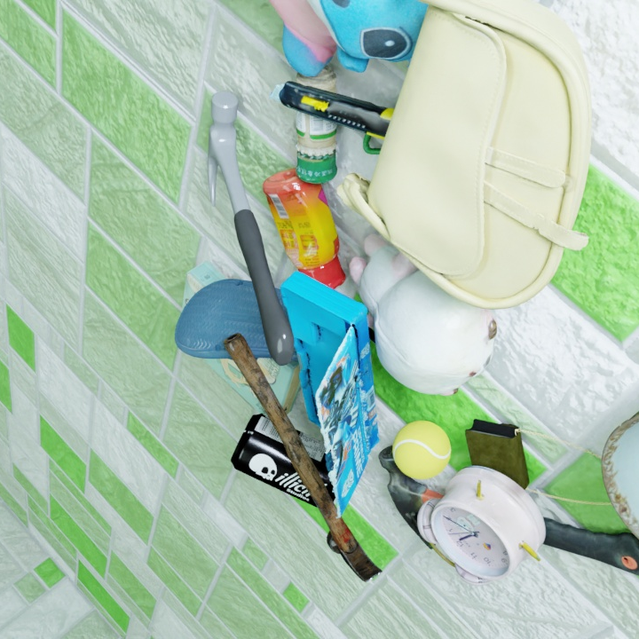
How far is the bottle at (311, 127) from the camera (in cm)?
78.0
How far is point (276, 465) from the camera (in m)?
1.026
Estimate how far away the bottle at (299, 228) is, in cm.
86.6
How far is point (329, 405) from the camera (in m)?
0.781
